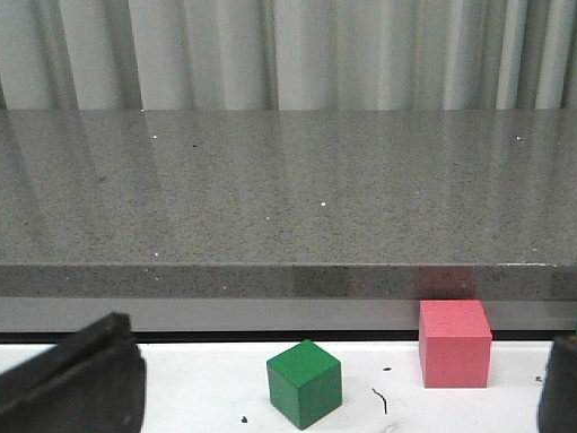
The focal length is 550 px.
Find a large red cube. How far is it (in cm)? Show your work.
Pixel: (454, 330)
Edges: (455, 300), (455, 387)
Apparent size = 387 - 300 = 87 px
Real size: about 8.2 cm
Depth = focal length * real size / apparent size = 550 * 8.2 / 87 = 51.8 cm
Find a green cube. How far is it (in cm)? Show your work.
Pixel: (304, 374)
Edges: (272, 403), (338, 361)
Apparent size = sqrt((338 - 272)^2 + (403 - 361)^2) = 78 px
Real size: about 7.3 cm
Depth = focal length * real size / apparent size = 550 * 7.3 / 78 = 51.5 cm
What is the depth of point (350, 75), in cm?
109.8
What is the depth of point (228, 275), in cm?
55.8
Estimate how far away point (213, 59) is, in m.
1.08
